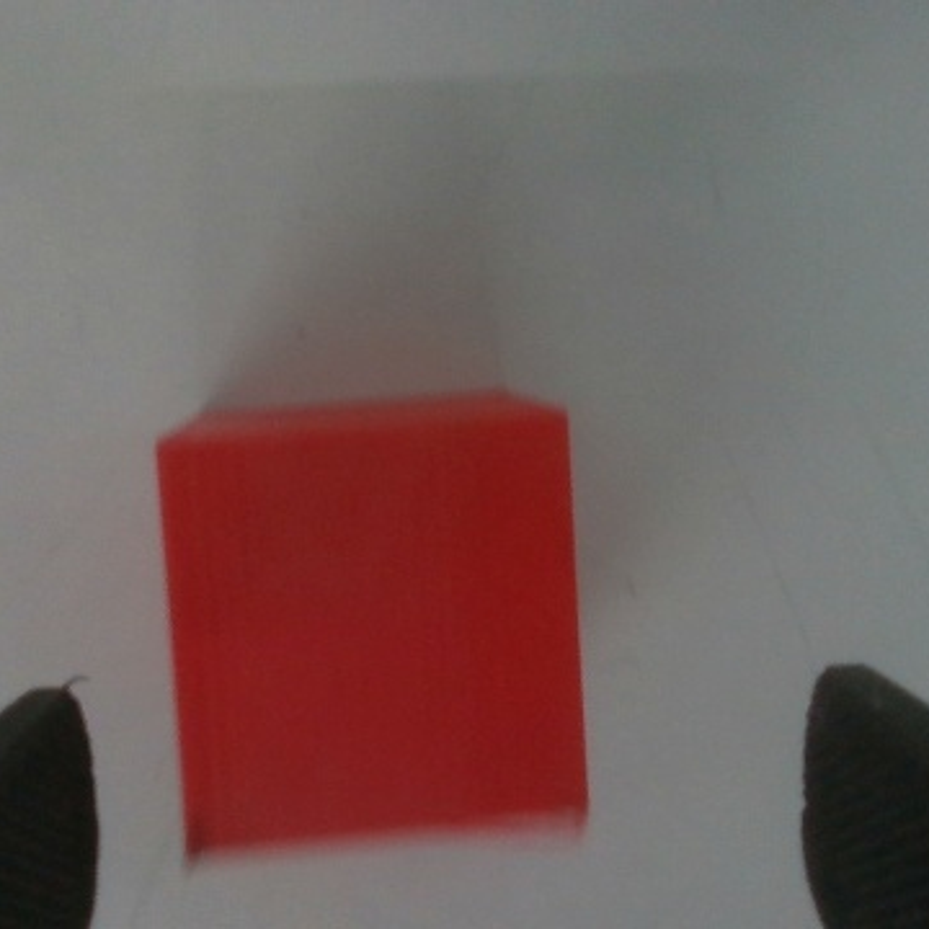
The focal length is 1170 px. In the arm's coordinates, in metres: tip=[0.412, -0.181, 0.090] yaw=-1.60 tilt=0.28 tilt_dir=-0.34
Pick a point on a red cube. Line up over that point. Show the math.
Red cube: at (372, 558)
Going straight down, the gripper lands at: (432, 669)
Offset right in the image: about -0.006 m
Offset up in the image: about 0.015 m
Image right, in the arm's axes = (cos(yaw), sin(yaw)) = (cos(-1.60), sin(-1.60)) = (-0.029, -1.000)
Image up, in the arm's axes = (-sin(yaw), cos(yaw)) = (1.000, -0.029)
Move = offset right * image right + offset up * image up = -0.006 * (-0.029, -1.000) + 0.015 * (1.000, -0.029) = (0.015, 0.006) m
Target = tip + move = (0.412, -0.181) + (0.015, 0.006) = (0.427, -0.175) m
Length of the move = sqrt(0.015^2 + 0.006^2) = 0.016 m
Lined up to begin with (within 0.02 m)? 0.016 < 0.02, so yes
